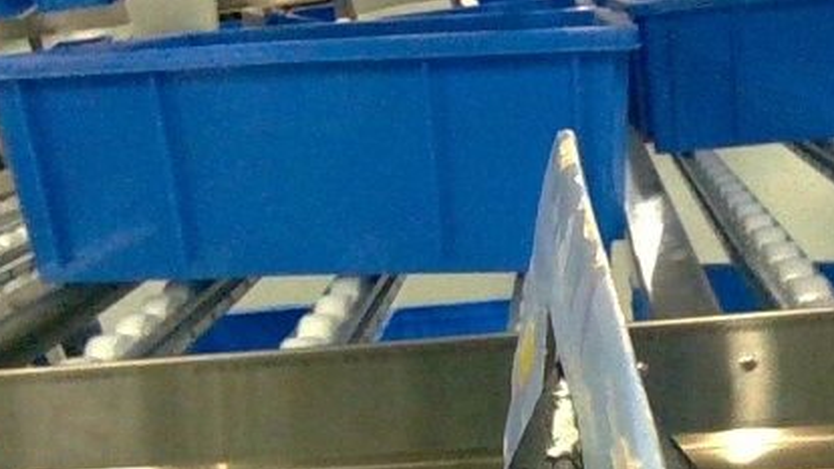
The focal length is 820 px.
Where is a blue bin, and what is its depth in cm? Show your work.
Location: (168, 162)
Endpoints: (9, 152), (625, 136)
Span in the image = √((625 - 9)² + (152 - 136)²) = 616 px
True span ≈ 45.0 cm
Distance = focal length · true span / span in the image = 820 · 45.0 / 616 = 59.9 cm
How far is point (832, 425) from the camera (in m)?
0.454
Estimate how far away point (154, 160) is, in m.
0.588
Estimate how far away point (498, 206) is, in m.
0.578
